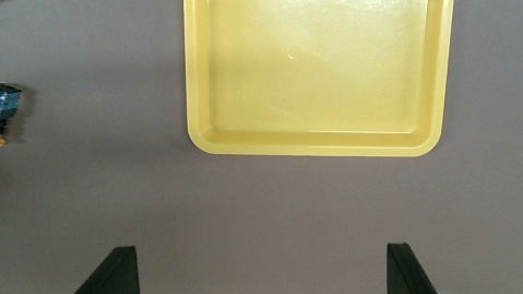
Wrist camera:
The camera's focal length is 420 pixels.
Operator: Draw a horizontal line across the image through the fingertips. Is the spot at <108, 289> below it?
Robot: Yes
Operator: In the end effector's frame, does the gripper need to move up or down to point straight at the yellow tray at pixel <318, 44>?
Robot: Up
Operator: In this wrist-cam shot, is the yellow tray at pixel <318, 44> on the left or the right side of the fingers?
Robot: Right
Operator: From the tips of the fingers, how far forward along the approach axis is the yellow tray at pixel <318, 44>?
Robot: 40.3 centimeters
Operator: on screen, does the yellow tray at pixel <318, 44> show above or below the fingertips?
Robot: Above
